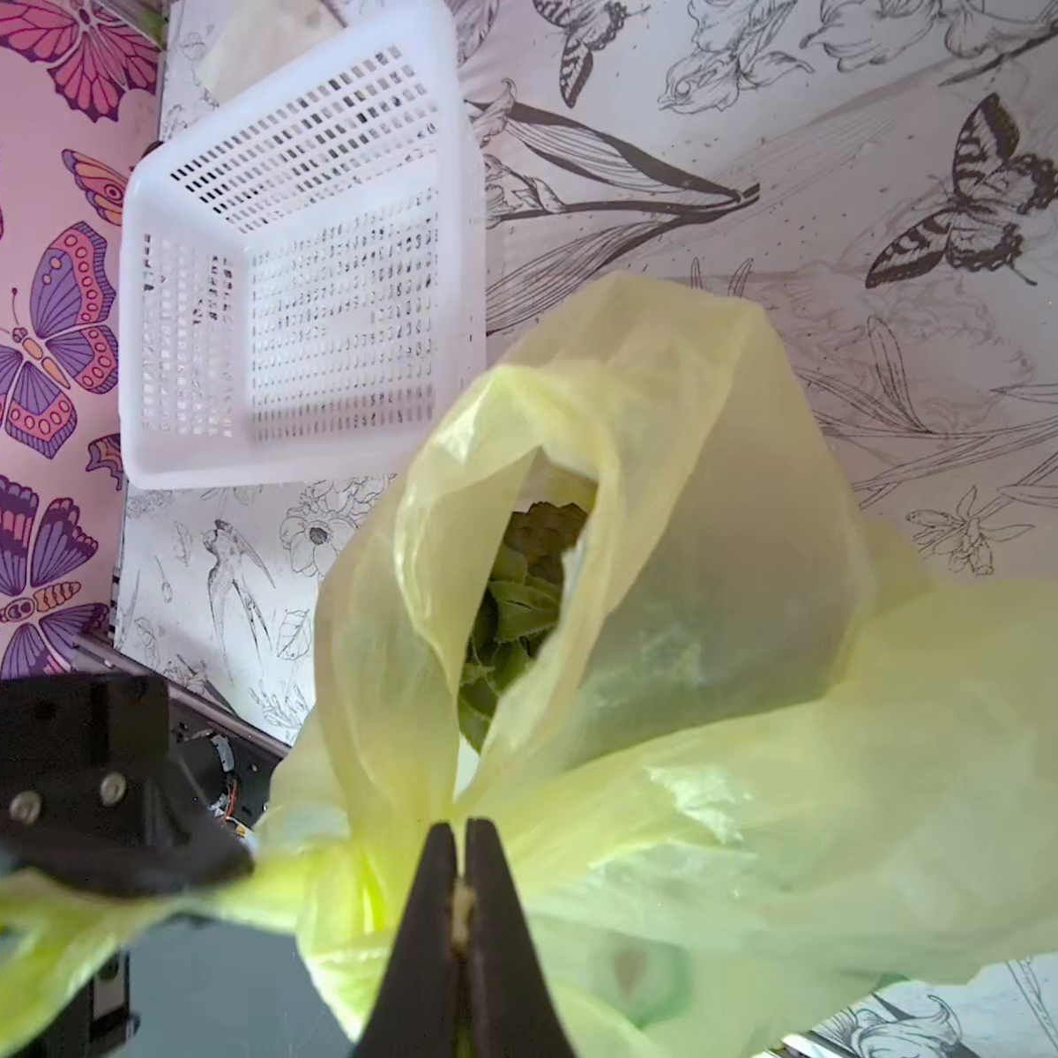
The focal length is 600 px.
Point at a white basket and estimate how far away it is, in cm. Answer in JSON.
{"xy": [306, 211], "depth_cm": 53.5}
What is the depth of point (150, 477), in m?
0.50
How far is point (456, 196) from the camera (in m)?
0.33
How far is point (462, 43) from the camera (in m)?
0.46
